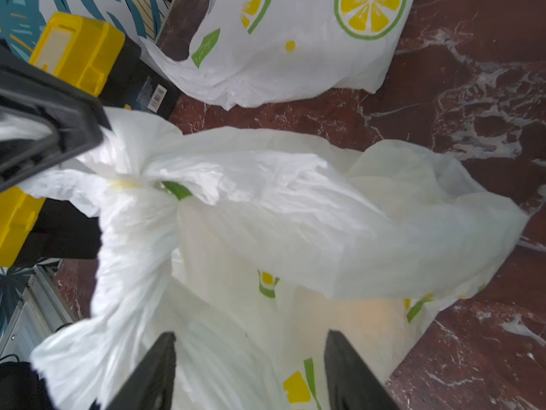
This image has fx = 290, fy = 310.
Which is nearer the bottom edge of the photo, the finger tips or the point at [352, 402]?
the point at [352, 402]

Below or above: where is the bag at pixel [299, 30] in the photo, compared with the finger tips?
above

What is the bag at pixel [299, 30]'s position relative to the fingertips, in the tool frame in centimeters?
right by 5.1 centimeters; up by 8.6 centimeters; forward by 27.5 centimeters

